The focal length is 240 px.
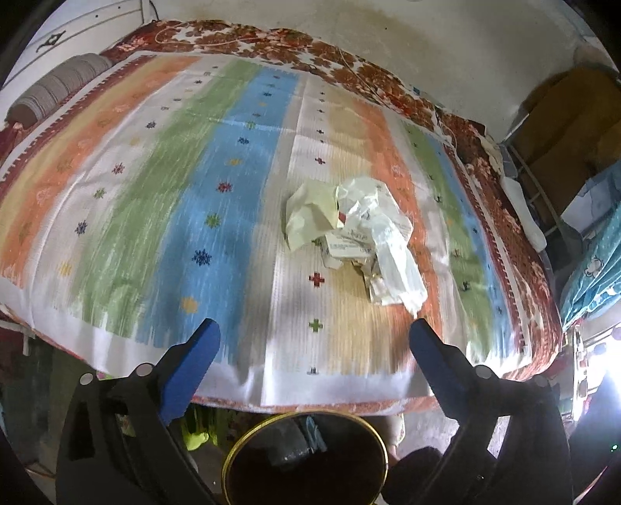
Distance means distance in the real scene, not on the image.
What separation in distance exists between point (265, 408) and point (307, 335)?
0.10 m

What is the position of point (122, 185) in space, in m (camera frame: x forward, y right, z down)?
(0.250, -0.276, -0.102)

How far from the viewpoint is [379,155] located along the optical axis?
0.49 m

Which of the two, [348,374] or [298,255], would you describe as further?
[298,255]

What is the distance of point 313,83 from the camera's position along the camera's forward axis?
605 mm

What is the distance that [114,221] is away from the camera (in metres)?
0.23

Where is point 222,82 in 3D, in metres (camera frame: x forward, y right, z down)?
(0.455, -0.233, -0.445)

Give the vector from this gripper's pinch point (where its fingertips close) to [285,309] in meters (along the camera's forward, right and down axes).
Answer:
(0.132, -0.032, 0.025)

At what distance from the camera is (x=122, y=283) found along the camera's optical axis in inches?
8.01

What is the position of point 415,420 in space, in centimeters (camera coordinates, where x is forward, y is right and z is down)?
(77.7, 43.1, 69.9)

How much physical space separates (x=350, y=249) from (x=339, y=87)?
690 mm

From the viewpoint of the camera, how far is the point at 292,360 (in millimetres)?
239

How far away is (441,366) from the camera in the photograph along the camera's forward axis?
0.254 feet

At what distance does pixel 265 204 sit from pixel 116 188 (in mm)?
231

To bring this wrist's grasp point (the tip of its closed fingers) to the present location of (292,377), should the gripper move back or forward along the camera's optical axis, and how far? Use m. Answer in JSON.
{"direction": "forward", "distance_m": 0.102}

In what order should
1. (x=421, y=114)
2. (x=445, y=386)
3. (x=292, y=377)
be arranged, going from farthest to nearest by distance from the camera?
1. (x=421, y=114)
2. (x=292, y=377)
3. (x=445, y=386)

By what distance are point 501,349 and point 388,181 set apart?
45.5cm

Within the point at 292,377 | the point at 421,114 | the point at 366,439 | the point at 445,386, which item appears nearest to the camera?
the point at 445,386

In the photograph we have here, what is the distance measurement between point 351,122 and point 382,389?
58.5 cm

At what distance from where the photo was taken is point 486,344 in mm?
368

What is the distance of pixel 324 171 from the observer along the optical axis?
0.40 metres

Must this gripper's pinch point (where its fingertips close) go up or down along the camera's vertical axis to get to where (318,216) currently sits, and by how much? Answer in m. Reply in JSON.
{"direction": "up", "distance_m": 0.080}

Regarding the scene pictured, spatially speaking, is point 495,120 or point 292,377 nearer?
point 292,377

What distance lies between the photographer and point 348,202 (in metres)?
0.29

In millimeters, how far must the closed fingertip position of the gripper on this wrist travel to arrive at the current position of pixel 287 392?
151

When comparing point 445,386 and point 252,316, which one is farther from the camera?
point 252,316

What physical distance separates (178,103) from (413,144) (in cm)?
67.4
